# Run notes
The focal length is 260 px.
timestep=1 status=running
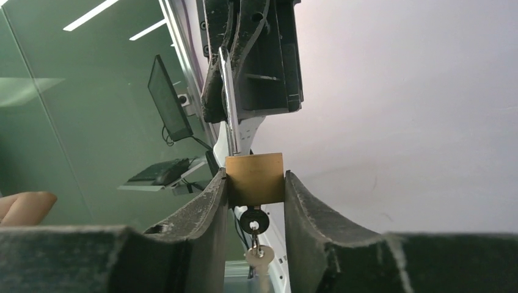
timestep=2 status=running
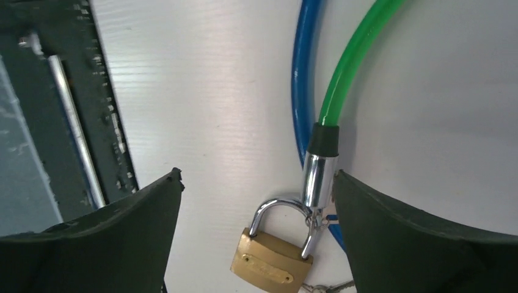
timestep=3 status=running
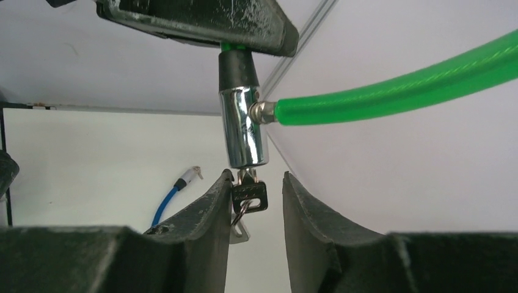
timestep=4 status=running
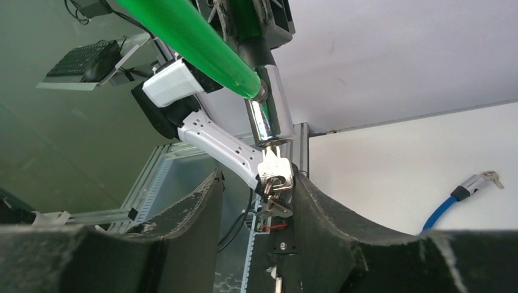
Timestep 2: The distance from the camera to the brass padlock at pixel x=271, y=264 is 236 mm.
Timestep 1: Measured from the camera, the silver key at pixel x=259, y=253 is 137 mm away.
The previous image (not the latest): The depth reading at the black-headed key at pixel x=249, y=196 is 135 mm.
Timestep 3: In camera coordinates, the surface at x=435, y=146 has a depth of 627 mm.
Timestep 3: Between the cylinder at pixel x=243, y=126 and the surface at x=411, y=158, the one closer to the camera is the cylinder at pixel x=243, y=126.
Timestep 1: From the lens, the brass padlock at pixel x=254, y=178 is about 135 mm away.
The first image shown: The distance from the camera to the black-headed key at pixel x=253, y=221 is 139 mm.
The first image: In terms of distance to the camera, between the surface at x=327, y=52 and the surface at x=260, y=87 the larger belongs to the surface at x=327, y=52.
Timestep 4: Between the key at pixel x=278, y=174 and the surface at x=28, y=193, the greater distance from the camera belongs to the surface at x=28, y=193.
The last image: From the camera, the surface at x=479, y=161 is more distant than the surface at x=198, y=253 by 453 mm.
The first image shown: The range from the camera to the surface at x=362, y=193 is 693 mm.
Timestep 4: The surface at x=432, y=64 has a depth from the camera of 633 mm.
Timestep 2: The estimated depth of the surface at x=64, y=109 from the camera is 256 mm.
